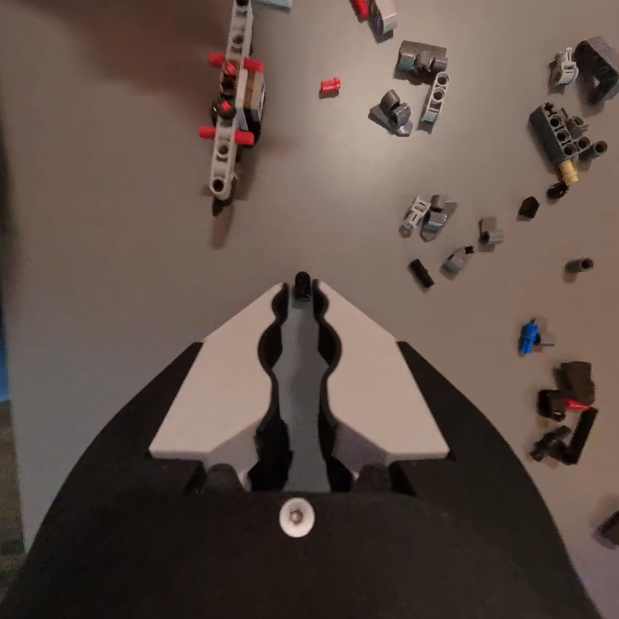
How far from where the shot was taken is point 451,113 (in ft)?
0.529

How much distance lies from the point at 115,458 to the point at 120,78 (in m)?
0.189

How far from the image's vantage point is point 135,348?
0.501ft

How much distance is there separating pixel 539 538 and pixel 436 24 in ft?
0.729

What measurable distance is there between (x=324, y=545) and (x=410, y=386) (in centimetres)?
4.5

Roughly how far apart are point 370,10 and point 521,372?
209 millimetres

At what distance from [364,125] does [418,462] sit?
6.39 inches

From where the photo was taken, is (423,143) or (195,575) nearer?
(195,575)

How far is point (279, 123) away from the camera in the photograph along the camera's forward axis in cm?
15.8

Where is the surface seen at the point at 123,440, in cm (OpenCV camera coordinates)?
(-4.1, 2.9, 6.3)

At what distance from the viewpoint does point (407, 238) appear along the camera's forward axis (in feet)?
0.524

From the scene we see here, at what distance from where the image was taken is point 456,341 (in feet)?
0.526

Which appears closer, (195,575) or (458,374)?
(195,575)

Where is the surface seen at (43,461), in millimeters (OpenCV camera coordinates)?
(-139, 79, 149)

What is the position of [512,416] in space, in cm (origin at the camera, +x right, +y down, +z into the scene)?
(10.8, 5.7, 16.1)

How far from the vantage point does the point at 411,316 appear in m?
0.160

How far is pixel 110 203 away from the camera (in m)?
0.153

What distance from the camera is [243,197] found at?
0.513 ft

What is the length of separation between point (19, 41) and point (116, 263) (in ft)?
0.413

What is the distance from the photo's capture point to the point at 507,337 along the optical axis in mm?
161

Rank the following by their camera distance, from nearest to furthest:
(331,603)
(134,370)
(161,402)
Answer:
(331,603)
(161,402)
(134,370)

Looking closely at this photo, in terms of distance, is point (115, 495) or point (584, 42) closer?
point (115, 495)

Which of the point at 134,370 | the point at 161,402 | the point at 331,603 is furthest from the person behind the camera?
the point at 134,370
